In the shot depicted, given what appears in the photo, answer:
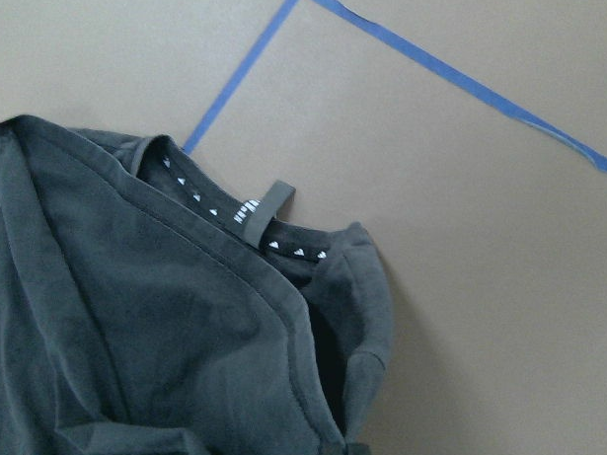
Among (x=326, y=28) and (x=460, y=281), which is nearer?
(x=460, y=281)

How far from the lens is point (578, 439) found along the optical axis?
27.5 centimetres

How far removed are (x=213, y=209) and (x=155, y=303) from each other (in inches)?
3.22

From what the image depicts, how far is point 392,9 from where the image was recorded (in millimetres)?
341

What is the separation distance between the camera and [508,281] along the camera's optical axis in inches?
11.68

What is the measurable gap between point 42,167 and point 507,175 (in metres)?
0.364

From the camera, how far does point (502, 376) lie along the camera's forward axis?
0.291 m

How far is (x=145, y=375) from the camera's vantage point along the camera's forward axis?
33.4 cm

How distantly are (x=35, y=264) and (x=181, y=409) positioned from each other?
6.35 inches

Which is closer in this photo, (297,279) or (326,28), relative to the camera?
(297,279)

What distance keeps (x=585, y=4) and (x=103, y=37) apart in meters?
0.389

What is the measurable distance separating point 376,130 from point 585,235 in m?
0.153

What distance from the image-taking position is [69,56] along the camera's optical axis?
1.384 feet

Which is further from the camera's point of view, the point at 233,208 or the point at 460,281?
the point at 233,208

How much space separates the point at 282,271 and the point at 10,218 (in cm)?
22.6

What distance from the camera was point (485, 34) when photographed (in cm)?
32.0

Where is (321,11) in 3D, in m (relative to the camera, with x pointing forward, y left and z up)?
(0.357, -0.014, 0.170)

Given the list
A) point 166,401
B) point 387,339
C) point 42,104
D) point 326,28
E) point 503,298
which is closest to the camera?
point 387,339

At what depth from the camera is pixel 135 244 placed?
35.5 centimetres

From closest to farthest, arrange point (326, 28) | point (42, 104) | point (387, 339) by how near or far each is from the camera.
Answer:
1. point (387, 339)
2. point (326, 28)
3. point (42, 104)

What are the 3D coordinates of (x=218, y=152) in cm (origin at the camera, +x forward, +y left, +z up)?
(36.6, 6.8, 6.0)

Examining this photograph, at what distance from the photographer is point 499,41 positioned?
12.45 inches

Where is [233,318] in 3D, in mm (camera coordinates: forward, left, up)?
(324, 50, -64)
